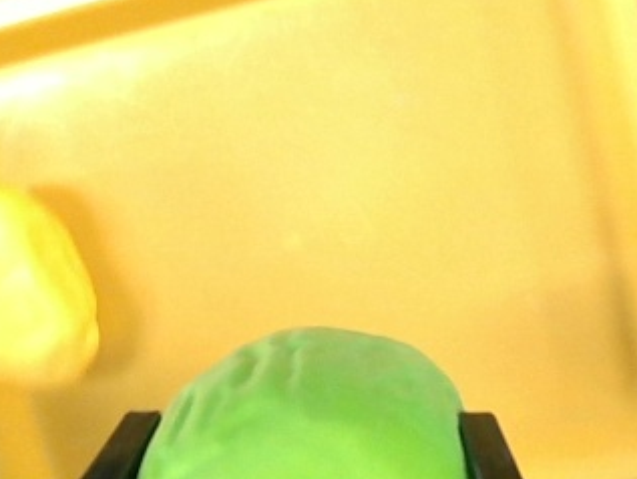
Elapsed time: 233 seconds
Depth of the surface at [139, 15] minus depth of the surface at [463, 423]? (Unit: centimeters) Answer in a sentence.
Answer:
The depth offset of the surface at [139, 15] relative to the surface at [463, 423] is 17.8 centimetres.
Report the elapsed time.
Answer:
233 seconds
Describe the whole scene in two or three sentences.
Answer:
The view looks down into what seems to be a yellow-orange tray, brightly lit and mostly bare. A rounded green object with a wrinkled surface sits between two dark gripper fingers at the bottom. A yellow, lemon-like object is partly cut off by the left edge and casts a soft shadow.
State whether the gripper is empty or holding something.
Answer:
Holding something
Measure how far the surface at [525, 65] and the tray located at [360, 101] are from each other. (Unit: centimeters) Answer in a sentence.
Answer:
distance from the surface at [525, 65] to the tray located at [360, 101] is roughly 7.3 centimetres
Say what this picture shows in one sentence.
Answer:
A gripper's dark fingers are around a rounded green object above a yellow-orange surface with raised edges, with a yellow object at the left.
